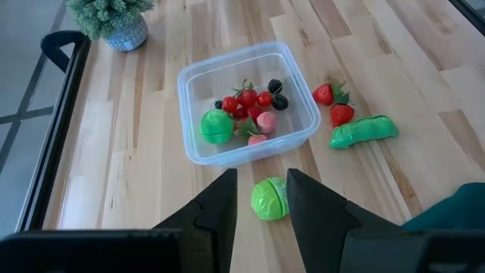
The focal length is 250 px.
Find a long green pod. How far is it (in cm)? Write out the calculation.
Location: (362, 130)
Edges: (330, 138), (395, 123)
Apparent size = sqrt((395 - 330)**2 + (138 - 123)**2) = 67 px
Physical size ~ 8.7 cm
Distance from the camera = focal length * physical size / apparent size = 250 * 8.7 / 67 = 32.5 cm
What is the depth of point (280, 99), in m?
0.38
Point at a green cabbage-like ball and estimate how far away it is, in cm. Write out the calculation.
Location: (268, 199)
Edges: (266, 178), (271, 220)
Apparent size = sqrt((271 - 266)**2 + (220 - 178)**2) = 42 px
Physical size ~ 5.0 cm
Distance from the camera = focal length * physical size / apparent size = 250 * 5.0 / 42 = 29.8 cm
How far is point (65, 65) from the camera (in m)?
0.58
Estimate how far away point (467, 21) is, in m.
0.42
